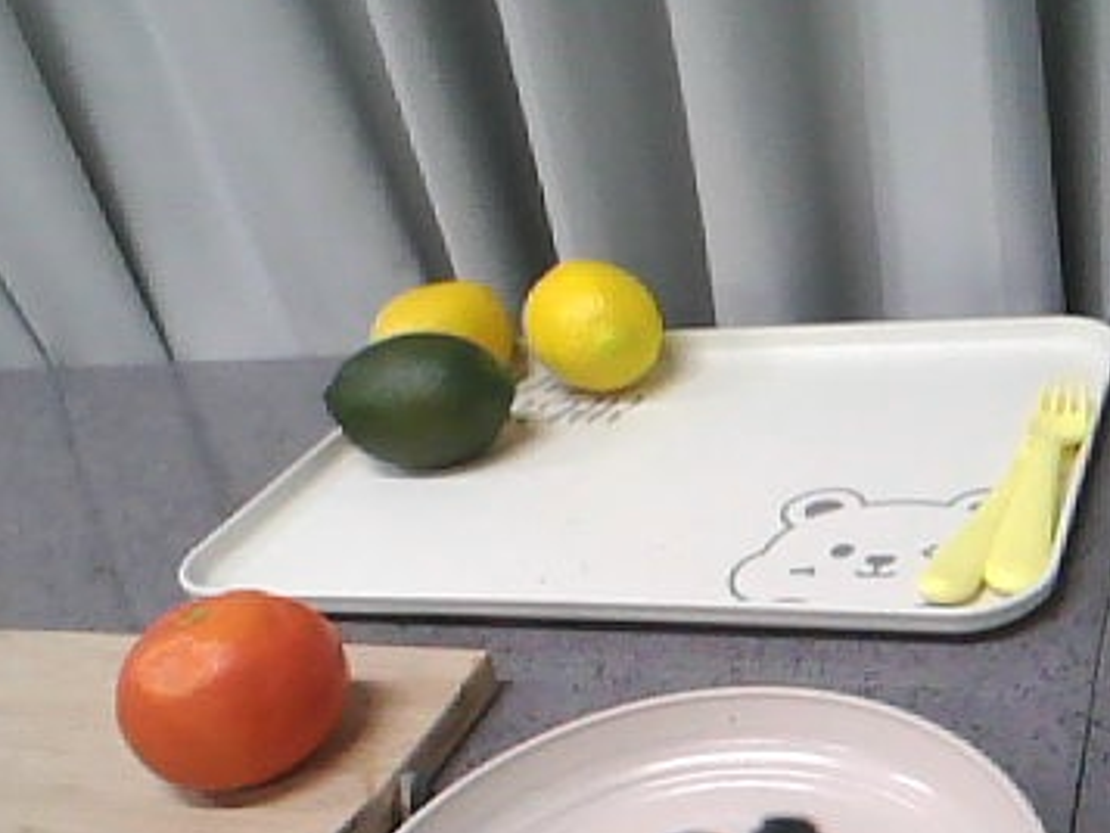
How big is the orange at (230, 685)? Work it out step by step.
Actual size: about 6.2 cm
Opposite edges: (208, 597), (255, 784)
Size in the image = sqrt((255 - 208)^2 + (784 - 597)^2) = 193 px
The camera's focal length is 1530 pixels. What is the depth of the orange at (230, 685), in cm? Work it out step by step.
Distance from the camera = focal length * actual size / size in the image = 1530 * 6.2 / 193 = 49.2 cm
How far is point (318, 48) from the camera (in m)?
0.827
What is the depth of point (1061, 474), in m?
0.598
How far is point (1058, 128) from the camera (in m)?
0.746
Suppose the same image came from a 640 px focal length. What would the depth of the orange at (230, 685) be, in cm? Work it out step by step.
Distance from the camera = focal length * actual size / size in the image = 640 * 6.2 / 193 = 20.6 cm
